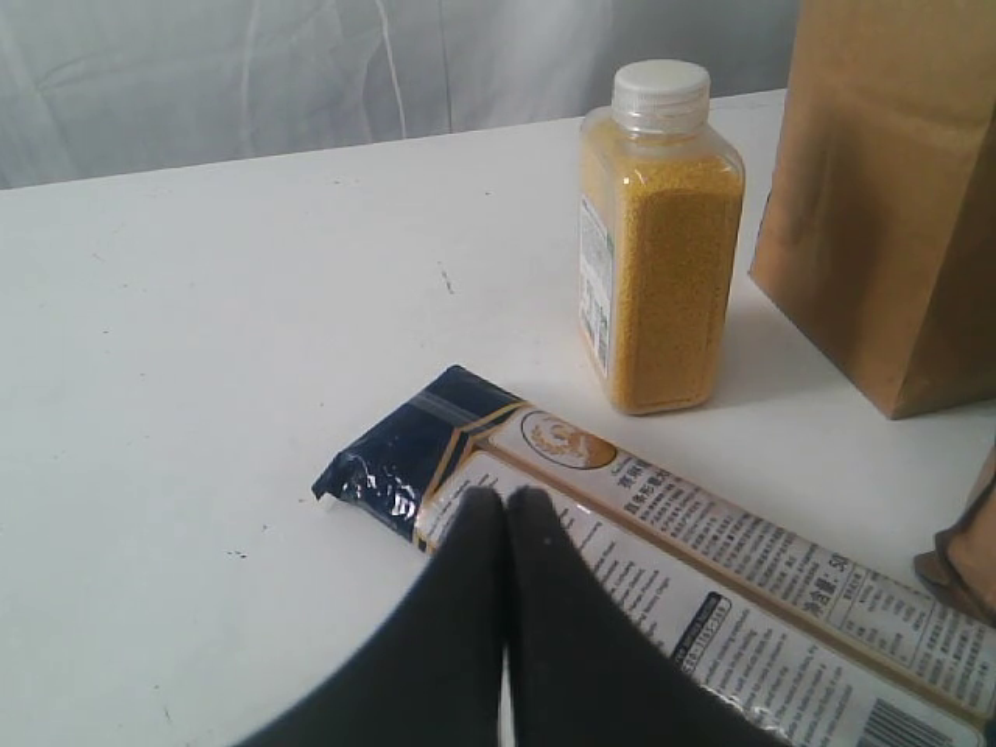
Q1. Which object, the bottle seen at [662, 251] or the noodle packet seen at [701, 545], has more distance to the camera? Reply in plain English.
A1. My answer is the bottle.

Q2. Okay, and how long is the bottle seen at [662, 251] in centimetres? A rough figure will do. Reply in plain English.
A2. Around 16 cm, longest side.

